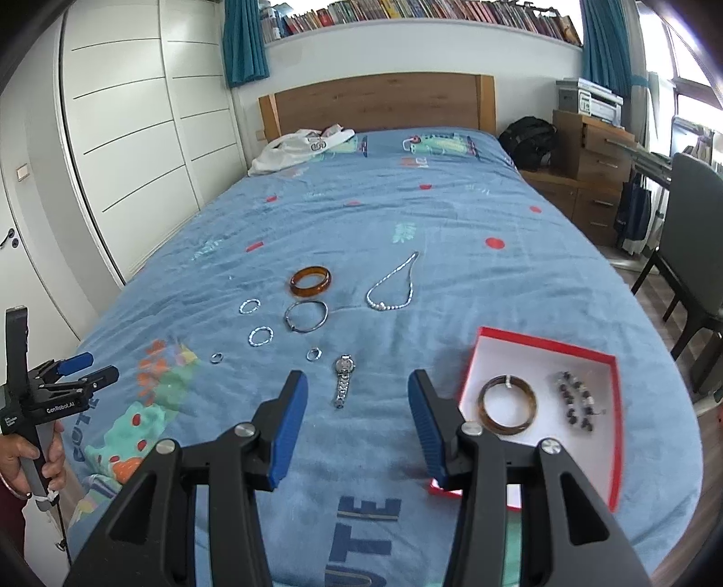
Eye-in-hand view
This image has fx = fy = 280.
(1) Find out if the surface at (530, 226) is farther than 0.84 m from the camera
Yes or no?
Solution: No.
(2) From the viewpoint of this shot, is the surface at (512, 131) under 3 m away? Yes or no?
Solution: Yes.
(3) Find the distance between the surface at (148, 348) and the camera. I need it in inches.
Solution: 16.7 in, roughly.
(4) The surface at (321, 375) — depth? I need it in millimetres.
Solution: Roughly 343 mm.
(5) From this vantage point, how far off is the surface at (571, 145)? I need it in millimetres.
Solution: Depth: 1089 mm.
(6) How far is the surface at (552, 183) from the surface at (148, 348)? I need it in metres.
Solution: Around 1.914 m.
